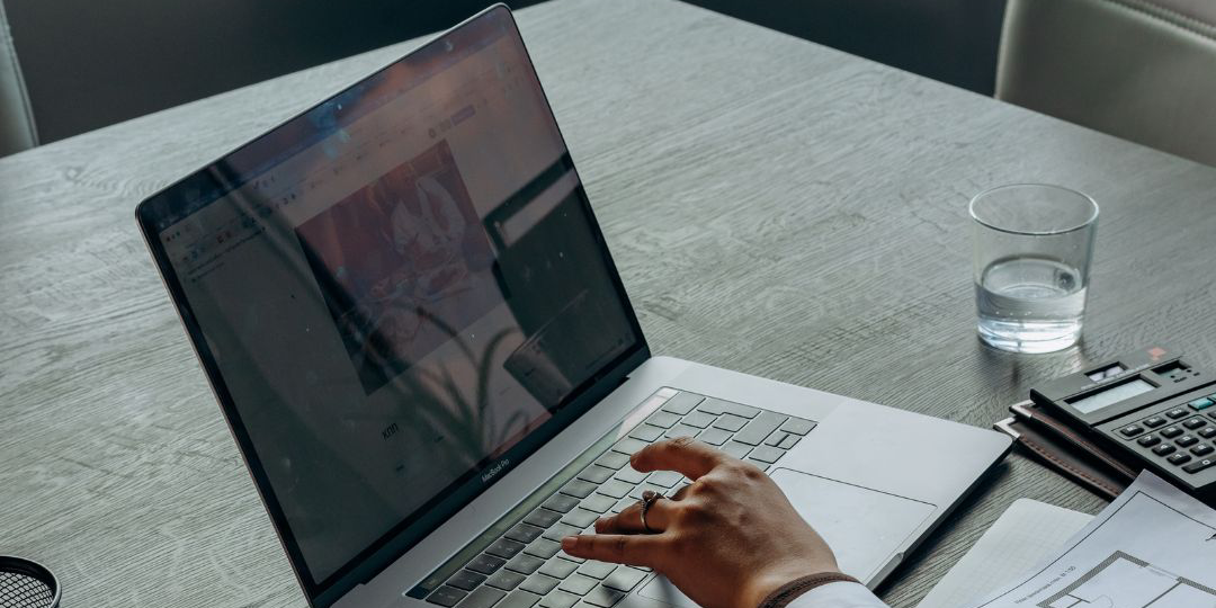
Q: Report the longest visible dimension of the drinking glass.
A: 0.106 m
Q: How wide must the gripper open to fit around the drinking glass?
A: 0.072 m
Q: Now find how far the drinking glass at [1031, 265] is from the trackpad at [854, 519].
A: 0.257 m
